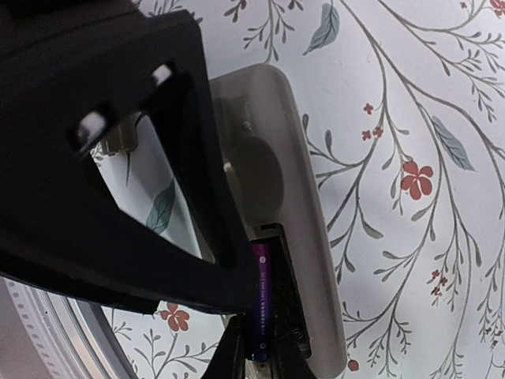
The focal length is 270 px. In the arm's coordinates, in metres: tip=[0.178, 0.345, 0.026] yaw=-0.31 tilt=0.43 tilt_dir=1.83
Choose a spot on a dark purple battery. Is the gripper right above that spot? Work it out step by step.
Dark purple battery: at (260, 317)
Where the gripper would land: (257, 325)
Gap right in the image ≈ 0.004 m
Gap up in the image ≈ 0.008 m
Image right, in the arm's axes = (cos(yaw), sin(yaw)) = (cos(-0.31), sin(-0.31)) = (0.952, -0.305)
Image up, in the arm's axes = (-sin(yaw), cos(yaw)) = (0.305, 0.952)
Move = gap right × image right + gap up × image up = 0.004 × (0.952, -0.305) + 0.008 × (0.305, 0.952) = (0.006, 0.006) m
New position = tip + move = (0.178, 0.345) + (0.006, 0.006) = (0.184, 0.351) m
Length of the move = √(0.006² + 0.006²) = 0.008 m
Lined up (within 0.02 m)? 0.008 < 0.02, so yes
